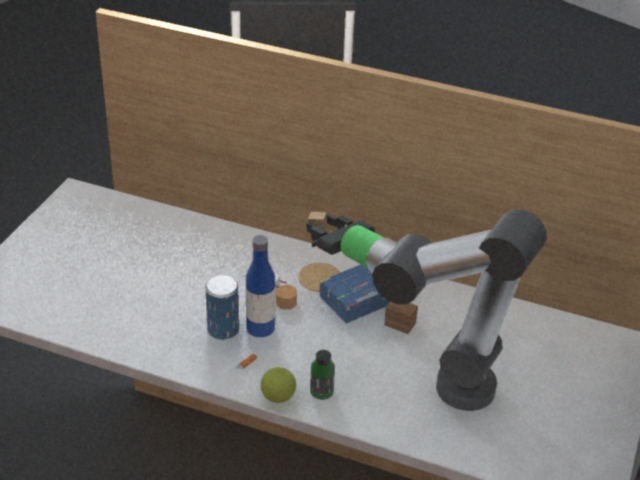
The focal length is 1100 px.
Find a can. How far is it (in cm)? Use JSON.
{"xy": [222, 307], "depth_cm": 218.6}
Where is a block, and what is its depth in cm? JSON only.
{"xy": [401, 317], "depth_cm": 225.6}
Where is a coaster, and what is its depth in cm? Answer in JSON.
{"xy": [315, 275], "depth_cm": 240.8}
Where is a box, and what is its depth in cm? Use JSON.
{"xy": [352, 293], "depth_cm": 230.2}
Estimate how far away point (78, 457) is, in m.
3.195
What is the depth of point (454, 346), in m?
2.055
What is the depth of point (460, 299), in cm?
236.6
